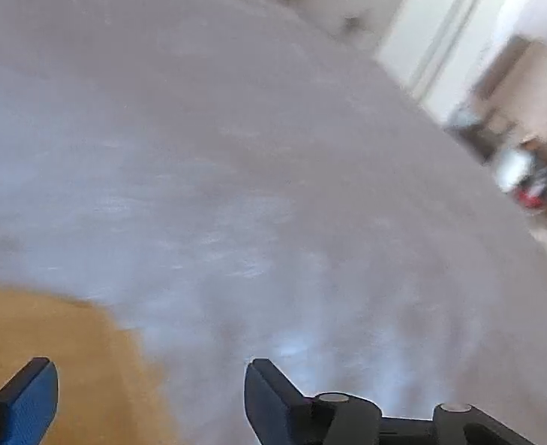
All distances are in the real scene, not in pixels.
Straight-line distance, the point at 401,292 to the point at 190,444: 34.7 centimeters.
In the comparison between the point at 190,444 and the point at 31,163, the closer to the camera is the point at 190,444.
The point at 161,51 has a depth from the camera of 78.2 centimeters.
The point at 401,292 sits 59.8 centimeters from the camera.
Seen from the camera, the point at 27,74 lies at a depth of 57.0 centimeters.
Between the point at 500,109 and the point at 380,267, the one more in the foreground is the point at 380,267.
